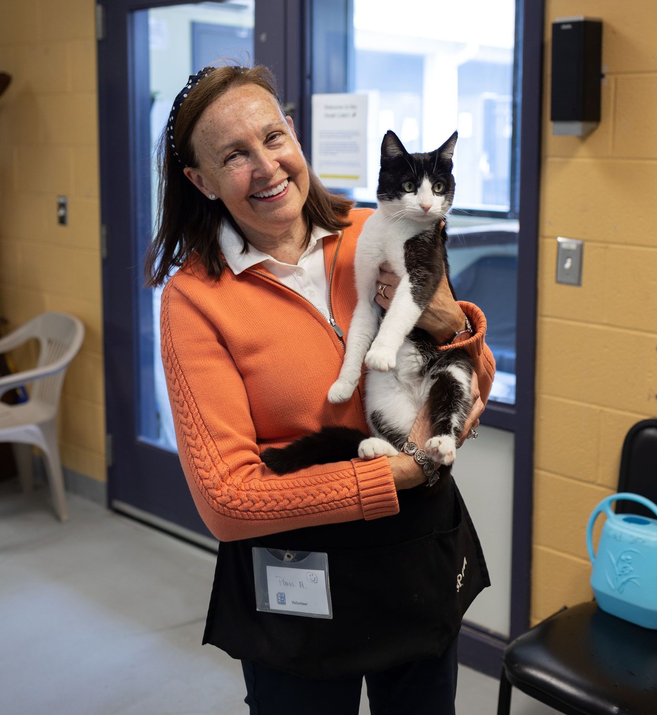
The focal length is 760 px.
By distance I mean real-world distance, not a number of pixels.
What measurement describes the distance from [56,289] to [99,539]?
1.23 meters

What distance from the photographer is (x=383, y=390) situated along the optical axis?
129cm

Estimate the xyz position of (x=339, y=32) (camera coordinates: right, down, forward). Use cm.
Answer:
(4, -111, 259)

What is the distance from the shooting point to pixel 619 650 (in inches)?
68.0

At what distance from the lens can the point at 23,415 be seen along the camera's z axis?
133 inches

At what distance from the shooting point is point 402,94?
8.00 feet

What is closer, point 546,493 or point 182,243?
point 182,243

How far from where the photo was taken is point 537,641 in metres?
1.77

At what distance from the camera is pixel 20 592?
2883mm

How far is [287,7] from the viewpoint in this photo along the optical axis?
259 centimetres

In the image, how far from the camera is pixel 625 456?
1.95 meters

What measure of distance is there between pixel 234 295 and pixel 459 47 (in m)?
1.44

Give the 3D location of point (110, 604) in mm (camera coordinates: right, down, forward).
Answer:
(-813, 920, 2818)

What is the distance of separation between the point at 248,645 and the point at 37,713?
1.36 m

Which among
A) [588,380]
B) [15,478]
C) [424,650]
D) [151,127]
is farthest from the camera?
[15,478]

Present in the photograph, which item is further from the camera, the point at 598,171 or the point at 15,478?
the point at 15,478

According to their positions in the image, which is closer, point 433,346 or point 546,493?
point 433,346

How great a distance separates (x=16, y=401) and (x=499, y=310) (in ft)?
8.29

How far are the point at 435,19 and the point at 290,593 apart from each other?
1837 mm

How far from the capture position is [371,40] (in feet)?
8.22

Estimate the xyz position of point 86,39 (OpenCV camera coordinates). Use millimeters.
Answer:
(-1062, -1396, 3324)

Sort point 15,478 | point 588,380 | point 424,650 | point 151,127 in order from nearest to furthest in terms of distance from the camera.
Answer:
point 424,650
point 588,380
point 151,127
point 15,478

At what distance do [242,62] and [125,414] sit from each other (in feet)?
7.87
